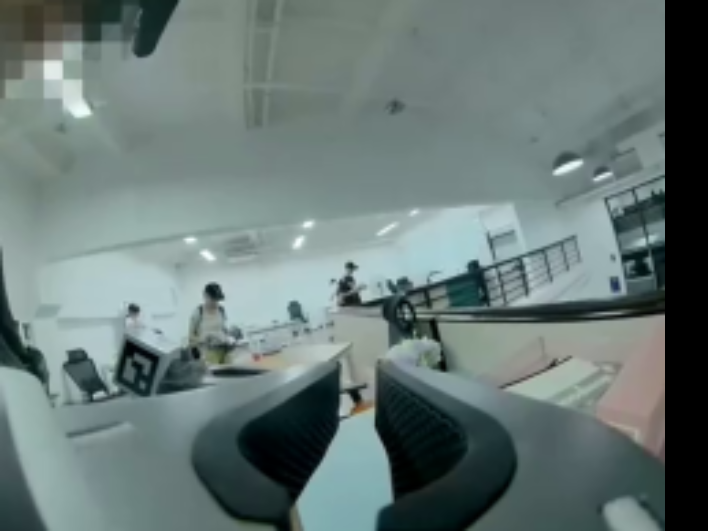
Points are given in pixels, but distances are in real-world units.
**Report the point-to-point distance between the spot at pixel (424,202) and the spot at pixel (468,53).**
Looks like 2.00 metres.

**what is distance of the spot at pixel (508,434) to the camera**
Depth: 0.05 metres.

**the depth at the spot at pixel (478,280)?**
3.20 metres from the camera.

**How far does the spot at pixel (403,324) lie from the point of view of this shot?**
1.05 metres or so.

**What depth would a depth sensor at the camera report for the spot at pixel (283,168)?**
2.64 metres, roughly.

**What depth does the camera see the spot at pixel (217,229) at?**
Maybe 2.43 metres.

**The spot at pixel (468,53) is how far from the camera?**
The spot at pixel (468,53) sits about 1.77 metres away.

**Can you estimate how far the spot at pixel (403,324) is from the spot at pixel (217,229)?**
The distance is about 2.19 metres.

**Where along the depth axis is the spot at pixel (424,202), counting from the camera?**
Around 3.08 metres.

